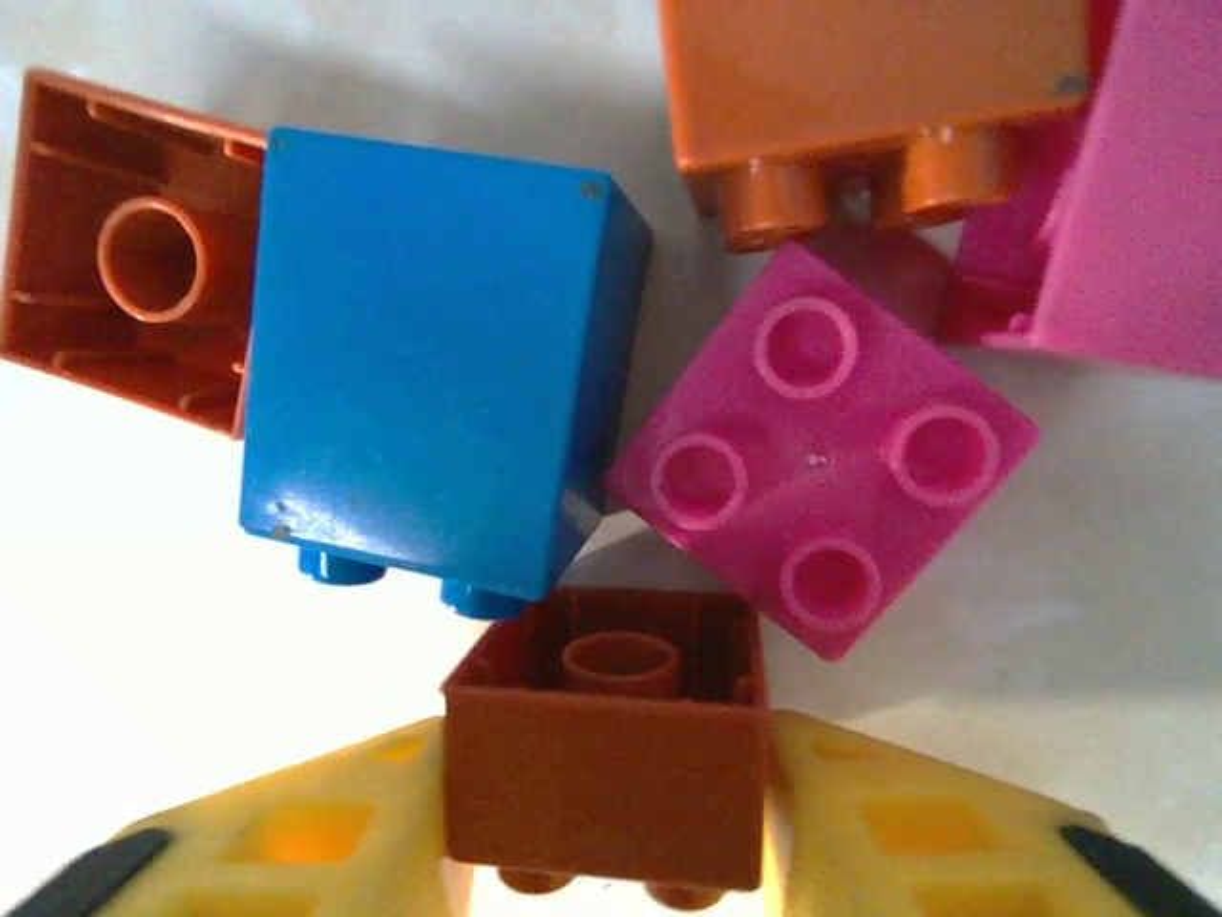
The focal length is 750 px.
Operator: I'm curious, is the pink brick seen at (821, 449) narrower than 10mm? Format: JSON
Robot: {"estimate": false}
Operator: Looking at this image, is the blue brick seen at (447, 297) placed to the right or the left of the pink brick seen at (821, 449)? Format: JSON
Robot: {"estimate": "left"}
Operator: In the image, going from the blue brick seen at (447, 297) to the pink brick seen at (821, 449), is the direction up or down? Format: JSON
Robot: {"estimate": "down"}
